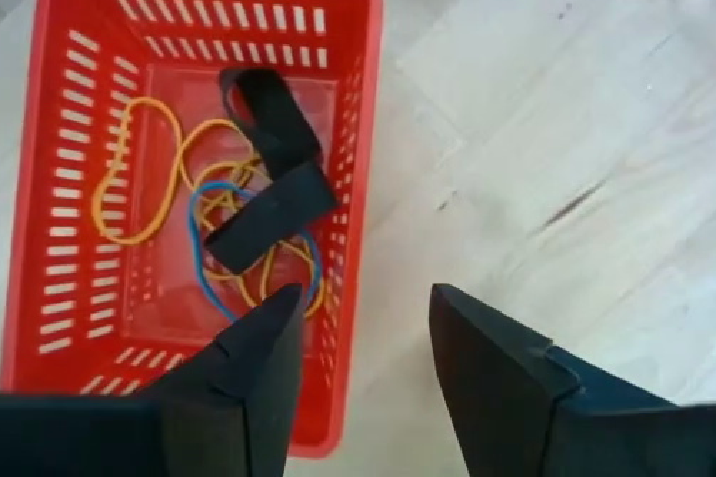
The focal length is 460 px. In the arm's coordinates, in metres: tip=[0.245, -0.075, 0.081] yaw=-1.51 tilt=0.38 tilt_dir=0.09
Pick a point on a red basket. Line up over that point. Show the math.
Red basket: pixel (142, 27)
Spot straight below the gripper: (356, 288)
Gap right in the picture ≈ -0.080 m
Gap up in the picture ≈ 0.098 m
Picture right, in the arm's axes = (cos(yaw), sin(yaw)) = (cos(-1.51), sin(-1.51)) = (0.061, -0.998)
Picture up, in the arm's axes = (-sin(yaw), cos(yaw)) = (0.998, 0.061)
Move = gap right × picture right + gap up × picture up = -0.080 × (0.061, -0.998) + 0.098 × (0.998, 0.061) = (0.093, 0.086) m
Target = tip + move = (0.245, -0.075) + (0.093, 0.086) = (0.338, 0.011) m
Length of the move = √(0.093² + 0.086²) = 0.127 m
Lined up before moving (within 0.02 m)? 0.127 ≥ 0.02, so no
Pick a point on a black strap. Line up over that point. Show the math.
Black strap: pixel (295, 200)
Spot straight below the gripper: (356, 288)
Gap right in the picture ≈ -0.020 m
Gap up in the picture ≈ 0.030 m
Picture right, in the arm's axes = (cos(yaw), sin(yaw)) = (cos(-1.51), sin(-1.51)) = (0.061, -0.998)
Picture up, in the arm's axes = (-sin(yaw), cos(yaw)) = (0.998, 0.061)
Move = gap right × picture right + gap up × picture up = -0.020 × (0.061, -0.998) + 0.030 × (0.998, 0.061) = (0.029, 0.022) m
Target = tip + move = (0.245, -0.075) + (0.029, 0.022) = (0.274, -0.053) m
Length of the move = √(0.029² + 0.022²) = 0.036 m
Lined up before moving (within 0.02 m)? 0.036 ≥ 0.02, so no
